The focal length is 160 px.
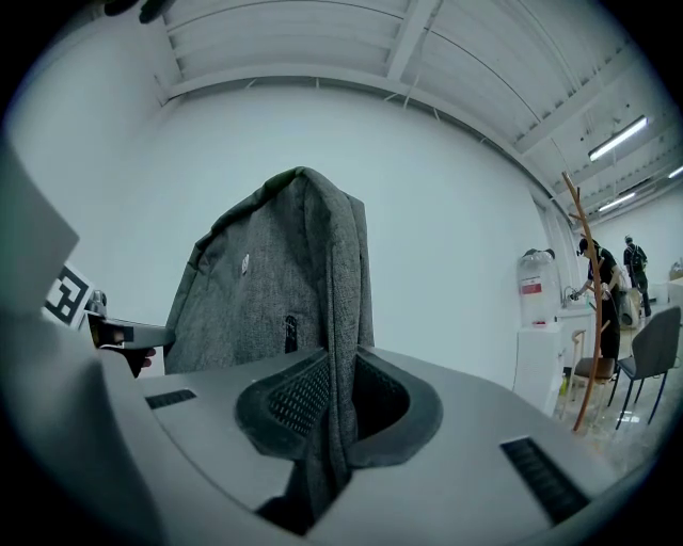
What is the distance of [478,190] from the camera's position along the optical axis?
37.05 inches

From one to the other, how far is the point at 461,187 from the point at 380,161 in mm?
618

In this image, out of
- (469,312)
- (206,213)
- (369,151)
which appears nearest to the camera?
(206,213)

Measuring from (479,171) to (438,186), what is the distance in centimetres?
73.2

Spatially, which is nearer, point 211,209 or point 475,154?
point 211,209

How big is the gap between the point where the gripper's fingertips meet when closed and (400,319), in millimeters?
587

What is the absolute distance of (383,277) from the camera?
0.646m

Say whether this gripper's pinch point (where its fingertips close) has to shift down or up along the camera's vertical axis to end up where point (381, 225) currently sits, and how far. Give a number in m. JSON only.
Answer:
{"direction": "up", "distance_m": 0.250}

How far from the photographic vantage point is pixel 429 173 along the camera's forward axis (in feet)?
2.810

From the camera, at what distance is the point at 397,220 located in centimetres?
72.2

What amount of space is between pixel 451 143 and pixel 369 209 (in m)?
1.233

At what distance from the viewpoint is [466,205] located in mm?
860

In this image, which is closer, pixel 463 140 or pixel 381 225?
pixel 381 225

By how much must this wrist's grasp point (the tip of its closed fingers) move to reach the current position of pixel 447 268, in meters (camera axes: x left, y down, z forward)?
(-0.524, -0.058, 0.608)

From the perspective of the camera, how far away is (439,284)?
686 millimetres

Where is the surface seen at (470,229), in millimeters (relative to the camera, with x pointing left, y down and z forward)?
(-767, -238, 811)

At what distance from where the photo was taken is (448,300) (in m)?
0.678

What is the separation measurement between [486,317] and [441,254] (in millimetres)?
458

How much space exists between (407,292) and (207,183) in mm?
1075

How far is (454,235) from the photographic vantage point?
30.41 inches

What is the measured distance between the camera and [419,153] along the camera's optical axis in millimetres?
895

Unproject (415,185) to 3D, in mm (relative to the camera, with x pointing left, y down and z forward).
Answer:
(-410, -475, 803)

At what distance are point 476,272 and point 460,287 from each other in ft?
0.572

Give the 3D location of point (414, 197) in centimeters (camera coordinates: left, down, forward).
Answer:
(-38.2, -38.2, 77.8)

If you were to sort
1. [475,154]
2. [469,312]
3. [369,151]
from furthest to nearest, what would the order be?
1. [475,154]
2. [369,151]
3. [469,312]

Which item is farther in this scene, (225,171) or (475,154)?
(475,154)

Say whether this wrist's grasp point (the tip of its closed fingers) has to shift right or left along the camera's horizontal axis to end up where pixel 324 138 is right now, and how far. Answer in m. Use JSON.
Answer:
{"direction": "left", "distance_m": 0.096}
